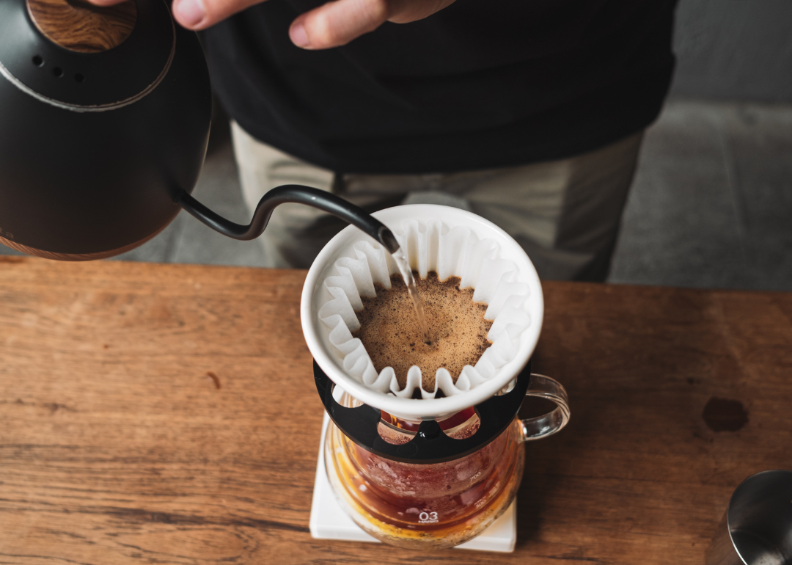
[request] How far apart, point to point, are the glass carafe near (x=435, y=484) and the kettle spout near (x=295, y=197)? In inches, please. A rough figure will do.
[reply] 8
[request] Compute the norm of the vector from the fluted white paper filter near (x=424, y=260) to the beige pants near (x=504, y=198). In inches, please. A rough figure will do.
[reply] 13
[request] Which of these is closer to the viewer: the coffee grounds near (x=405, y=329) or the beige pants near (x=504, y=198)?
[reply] coffee grounds
